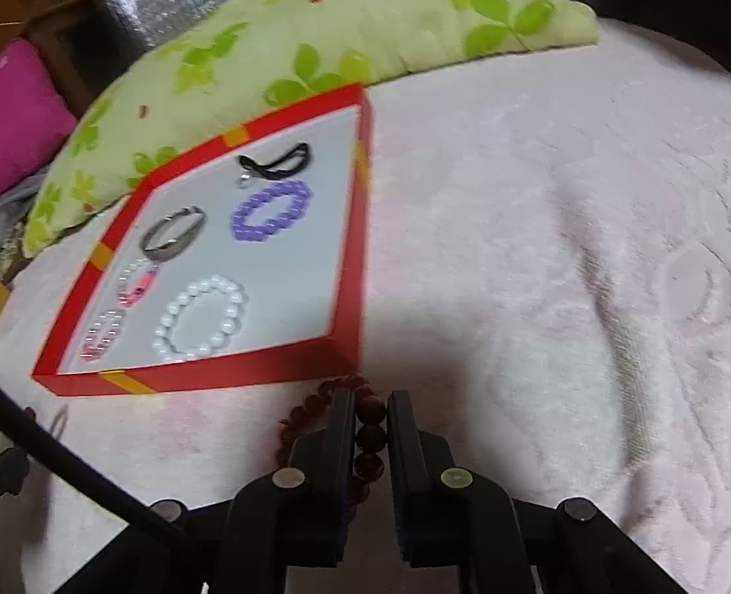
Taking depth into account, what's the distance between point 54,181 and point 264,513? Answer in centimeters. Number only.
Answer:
69.5
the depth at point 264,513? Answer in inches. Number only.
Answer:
2.7
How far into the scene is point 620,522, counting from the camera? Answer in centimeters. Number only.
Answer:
10.0
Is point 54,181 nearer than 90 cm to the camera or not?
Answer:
yes
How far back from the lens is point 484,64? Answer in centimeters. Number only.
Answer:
35.7
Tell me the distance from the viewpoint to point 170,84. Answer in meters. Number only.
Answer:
0.408
